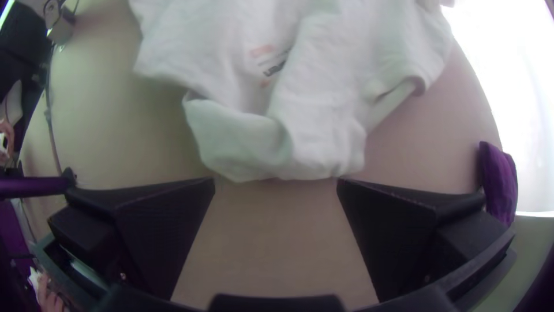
Q: Tell me the distance from the camera to point column 210, row 257. I need it in centimetres. Just the number.
A: 17.9
Q: What is the depth value of point column 240, row 266? I need it in centimetres. Just the number.
A: 18.0
Q: Tell me by how much point column 432, row 123 is farther from the camera than point column 288, row 298. I need it in centimetres. Just the number.
A: 4.0
Q: What depth would a depth sensor at the camera report for point column 313, row 200? I need it in centimetres. Just the number.
A: 19.5
Q: Which is nearer to us in this shot, point column 414, row 125 or point column 322, row 287?
A: point column 322, row 287
Q: In three-dimensional space, how far apart are point column 414, row 125 and point column 432, row 123? I need it in centimetres. Just the number.
A: 4.1
